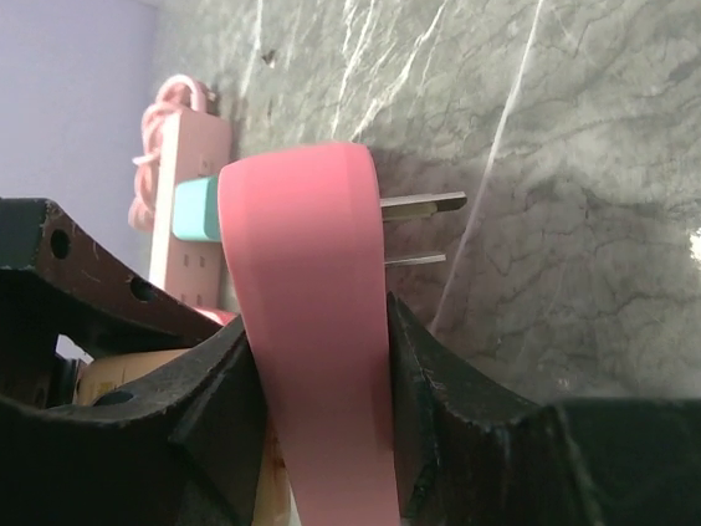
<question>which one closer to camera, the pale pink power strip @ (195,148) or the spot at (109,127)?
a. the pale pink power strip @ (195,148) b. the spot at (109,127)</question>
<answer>a. the pale pink power strip @ (195,148)</answer>
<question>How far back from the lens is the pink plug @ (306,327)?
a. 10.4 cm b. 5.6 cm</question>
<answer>a. 10.4 cm</answer>
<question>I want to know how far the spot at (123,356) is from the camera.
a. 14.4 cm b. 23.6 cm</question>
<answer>a. 14.4 cm</answer>
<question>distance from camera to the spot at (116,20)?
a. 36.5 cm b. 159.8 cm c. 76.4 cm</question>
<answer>c. 76.4 cm</answer>
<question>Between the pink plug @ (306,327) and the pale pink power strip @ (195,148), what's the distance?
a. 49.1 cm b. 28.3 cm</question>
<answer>b. 28.3 cm</answer>
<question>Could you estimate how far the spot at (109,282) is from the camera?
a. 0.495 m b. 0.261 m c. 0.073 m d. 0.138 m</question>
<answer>d. 0.138 m</answer>
